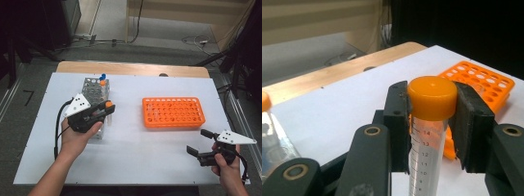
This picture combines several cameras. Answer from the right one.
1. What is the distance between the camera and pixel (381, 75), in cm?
48.7
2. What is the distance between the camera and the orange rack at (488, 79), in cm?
41.2
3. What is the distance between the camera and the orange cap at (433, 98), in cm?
8.9
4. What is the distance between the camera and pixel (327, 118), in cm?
35.9
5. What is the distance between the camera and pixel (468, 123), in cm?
7.7
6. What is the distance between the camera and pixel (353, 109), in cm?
38.2
